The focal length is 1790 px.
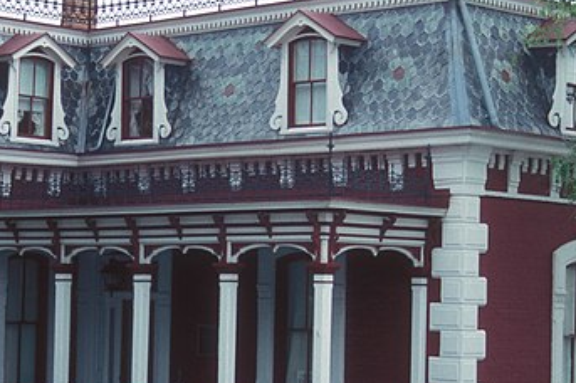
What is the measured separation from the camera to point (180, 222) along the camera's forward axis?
2806 centimetres

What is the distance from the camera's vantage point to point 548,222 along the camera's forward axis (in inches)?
1154

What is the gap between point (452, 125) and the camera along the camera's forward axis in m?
27.8

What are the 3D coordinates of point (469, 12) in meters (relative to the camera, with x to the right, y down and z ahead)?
(2.91, -2.88, 29.27)

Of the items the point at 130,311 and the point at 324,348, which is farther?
the point at 130,311

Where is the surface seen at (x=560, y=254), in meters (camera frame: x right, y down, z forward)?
(4.38, 1.02, 29.42)

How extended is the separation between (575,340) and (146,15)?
1028 centimetres

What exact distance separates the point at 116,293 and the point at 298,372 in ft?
14.4

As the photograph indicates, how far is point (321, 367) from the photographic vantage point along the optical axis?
25970 millimetres

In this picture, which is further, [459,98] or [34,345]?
[34,345]

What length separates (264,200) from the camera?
88.3 ft

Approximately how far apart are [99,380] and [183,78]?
5.75m

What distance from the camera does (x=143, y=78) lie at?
3294cm

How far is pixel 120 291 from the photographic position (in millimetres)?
31943

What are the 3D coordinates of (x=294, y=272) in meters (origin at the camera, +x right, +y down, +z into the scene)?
(0.11, 1.37, 30.29)

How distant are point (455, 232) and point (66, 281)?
6818 mm

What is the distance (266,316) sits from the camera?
99.3 ft

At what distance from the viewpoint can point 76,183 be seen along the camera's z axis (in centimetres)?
3258

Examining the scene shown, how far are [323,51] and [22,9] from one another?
22.6 feet

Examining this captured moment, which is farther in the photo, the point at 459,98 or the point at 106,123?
the point at 106,123

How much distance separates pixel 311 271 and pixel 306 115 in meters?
3.78
